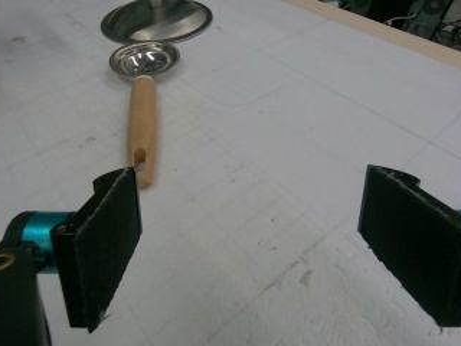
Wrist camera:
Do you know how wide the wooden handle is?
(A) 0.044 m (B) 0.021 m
(B)
